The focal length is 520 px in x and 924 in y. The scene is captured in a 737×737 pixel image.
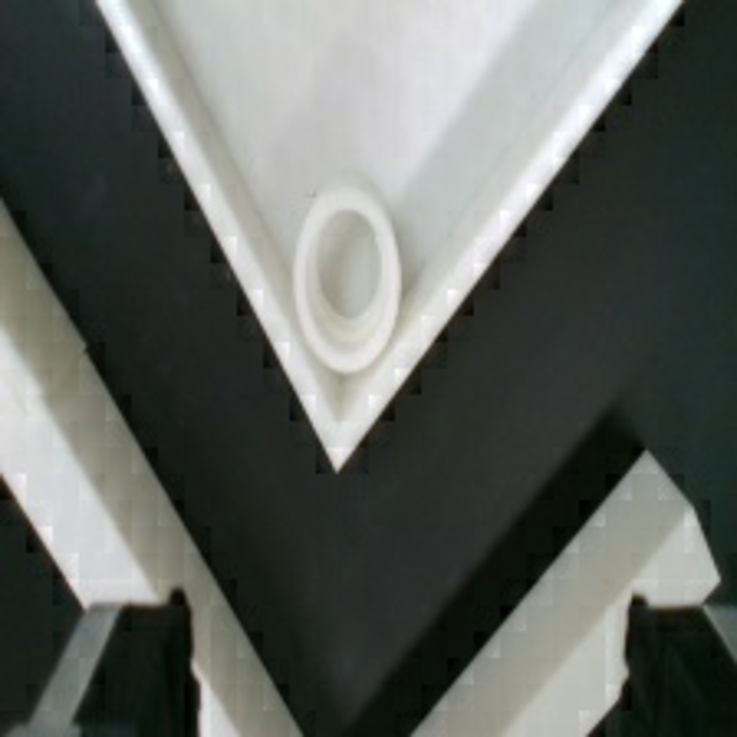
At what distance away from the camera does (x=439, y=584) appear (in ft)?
0.689

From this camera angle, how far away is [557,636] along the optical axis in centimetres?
18.9

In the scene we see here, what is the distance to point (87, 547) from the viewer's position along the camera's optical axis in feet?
0.548

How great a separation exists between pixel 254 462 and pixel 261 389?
0.055ft

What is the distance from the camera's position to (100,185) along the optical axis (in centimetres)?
17.9

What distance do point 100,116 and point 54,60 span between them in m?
0.017

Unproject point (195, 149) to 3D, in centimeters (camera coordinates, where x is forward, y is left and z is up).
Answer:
(15.1, 5.2, 3.5)

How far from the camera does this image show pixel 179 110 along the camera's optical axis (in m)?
0.150

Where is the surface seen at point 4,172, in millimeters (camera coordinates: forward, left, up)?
(177, 125, 36)

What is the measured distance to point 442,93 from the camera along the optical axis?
0.580 feet

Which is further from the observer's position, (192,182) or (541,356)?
(541,356)

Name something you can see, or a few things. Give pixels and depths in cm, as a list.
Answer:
- round socket [350,271]: 18.5 cm
- panel [396,100]: 17.6 cm

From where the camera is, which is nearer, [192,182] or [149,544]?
[192,182]

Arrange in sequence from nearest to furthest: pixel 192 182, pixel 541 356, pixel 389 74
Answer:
pixel 192 182 → pixel 389 74 → pixel 541 356

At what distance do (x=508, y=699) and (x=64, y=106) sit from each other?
193mm

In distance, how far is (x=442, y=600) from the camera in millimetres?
211

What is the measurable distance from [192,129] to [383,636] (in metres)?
0.131

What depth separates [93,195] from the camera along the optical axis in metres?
0.179
